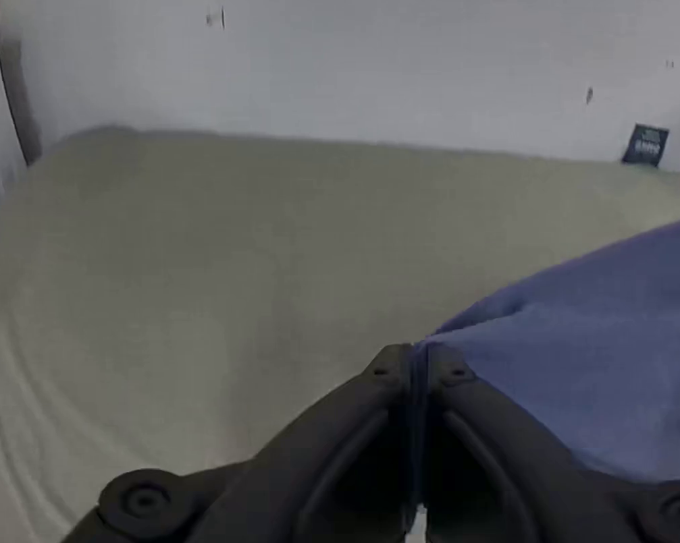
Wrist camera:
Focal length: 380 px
**Question:** What distance is pixel [276, 121] from the camera at?
Options: 88.5cm | 58.4cm | 134.2cm | 203.5cm
**Answer:** 88.5cm

**Question:** Could you tell me how far apart pixel [510, 163] and pixel [276, 121] really are?
Options: 59.6cm | 119.2cm
**Answer:** 59.6cm

**Question:** Need depth of pixel [647, 135] from the camera.
Options: 33.6cm | 54.2cm | 87.5cm | 20.8cm
**Answer:** 87.5cm

**Question:** how far away is pixel [510, 163] from the camera in this shot
Options: 157.6cm | 290.8cm | 85.4cm | 536.5cm
**Answer:** 85.4cm

**Question:** the depth at pixel [654, 22]?
Options: 61.9cm | 28.6cm
**Answer:** 61.9cm

**Question:** From the camera, how far is pixel [565, 86]?
Options: 18.8cm | 161.6cm | 78.9cm | 38.5cm
**Answer:** 78.9cm

**Question:** please estimate depth for pixel [129, 46]
Options: 160.8cm | 350.6cm | 73.7cm
**Answer:** 73.7cm

**Question:** From the camera, how far is pixel [625, 27]?
Options: 114.3cm | 64.6cm
**Answer:** 64.6cm

